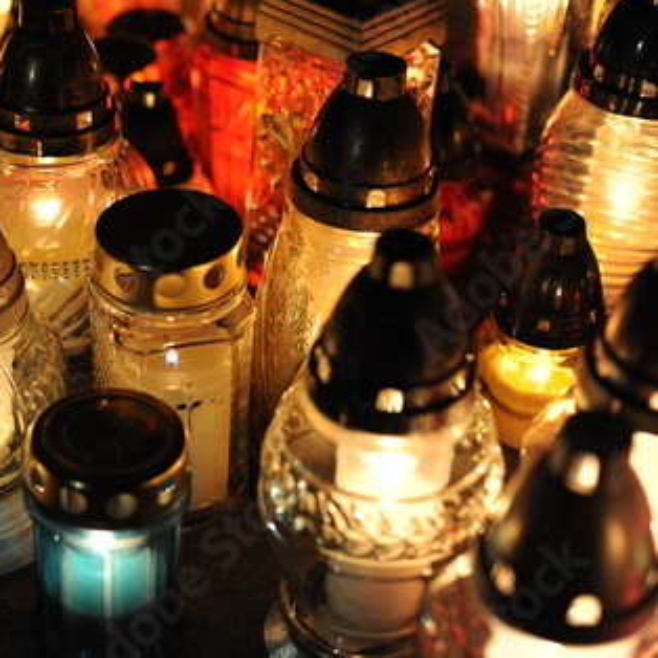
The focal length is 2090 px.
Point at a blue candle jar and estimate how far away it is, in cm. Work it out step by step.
Location: (107, 522)
Edge pixels: (105, 654), (110, 390)
Apparent size = sqrt((110 - 105)^2 + (654 - 390)^2) = 264 px
True size ≈ 12.8 cm
Distance = focal length * true size / apparent size = 2090 * 12.8 / 264 = 101.3 cm
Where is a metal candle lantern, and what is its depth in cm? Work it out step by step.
Location: (376, 462)
Edge pixels: (334, 654), (422, 239)
Apparent size = sqrt((422 - 334)^2 + (654 - 239)^2) = 424 px
True size ≈ 20.3 cm
Distance = focal length * true size / apparent size = 2090 * 20.3 / 424 = 100.1 cm
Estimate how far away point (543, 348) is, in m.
1.159
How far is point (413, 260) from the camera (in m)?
0.939
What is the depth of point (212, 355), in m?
1.114
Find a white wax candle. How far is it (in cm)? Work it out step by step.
Location: (390, 518)
Edge pixels: (369, 629), (401, 436)
Apparent size = sqrt((401 - 369)^2 + (629 - 436)^2) = 196 px
True size ≈ 9.3 cm
Distance = focal length * true size / apparent size = 2090 * 9.3 / 196 = 99.2 cm
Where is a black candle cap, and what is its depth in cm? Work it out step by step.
Location: (392, 342)
Edge pixels: (363, 428), (426, 237)
Apparent size = sqrt((426 - 363)^2 + (428 - 237)^2) = 201 px
True size ≈ 9.1 cm
Distance = focal length * true size / apparent size = 2090 * 9.1 / 201 = 94.6 cm
